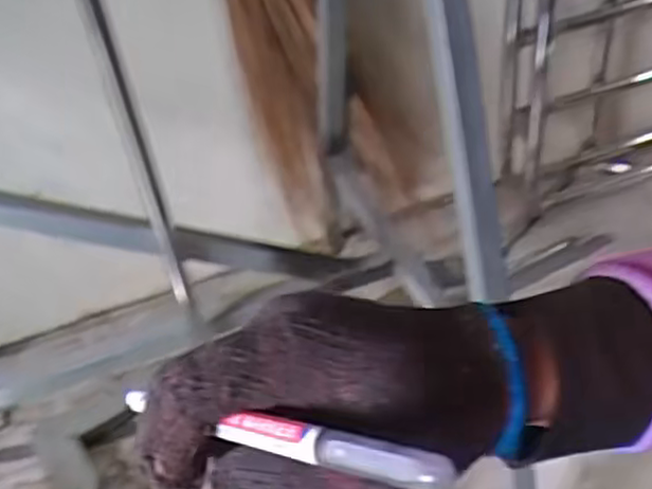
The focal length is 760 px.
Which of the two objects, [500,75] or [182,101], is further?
[500,75]

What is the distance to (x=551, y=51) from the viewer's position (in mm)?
1123

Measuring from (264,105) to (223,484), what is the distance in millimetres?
857

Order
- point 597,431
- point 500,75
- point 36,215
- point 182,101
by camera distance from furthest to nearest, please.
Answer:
1. point 500,75
2. point 182,101
3. point 36,215
4. point 597,431

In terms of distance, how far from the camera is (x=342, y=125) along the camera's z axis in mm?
944

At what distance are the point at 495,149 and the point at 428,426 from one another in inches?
46.32

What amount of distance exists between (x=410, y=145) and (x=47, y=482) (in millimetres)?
706

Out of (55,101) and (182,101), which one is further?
(182,101)

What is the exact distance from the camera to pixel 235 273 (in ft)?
2.538

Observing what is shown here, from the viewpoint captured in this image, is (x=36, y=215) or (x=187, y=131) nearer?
(x=36, y=215)

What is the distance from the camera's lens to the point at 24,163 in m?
1.013

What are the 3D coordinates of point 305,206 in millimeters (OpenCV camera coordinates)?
(-32, -59, 1195)

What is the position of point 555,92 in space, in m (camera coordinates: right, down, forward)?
(0.350, -0.232, 1.165)

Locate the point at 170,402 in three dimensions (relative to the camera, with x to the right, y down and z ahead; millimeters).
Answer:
(-52, 53, 254)

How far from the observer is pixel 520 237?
1.169 metres

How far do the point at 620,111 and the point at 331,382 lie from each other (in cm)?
112.3

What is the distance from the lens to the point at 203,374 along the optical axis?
0.832 ft

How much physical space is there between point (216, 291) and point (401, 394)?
1.805 ft

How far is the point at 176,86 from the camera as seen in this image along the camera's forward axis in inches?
40.32

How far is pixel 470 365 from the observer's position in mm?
271

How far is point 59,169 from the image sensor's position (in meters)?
1.025

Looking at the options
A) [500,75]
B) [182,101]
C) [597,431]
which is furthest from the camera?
[500,75]

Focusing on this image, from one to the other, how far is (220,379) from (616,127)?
1.158 meters
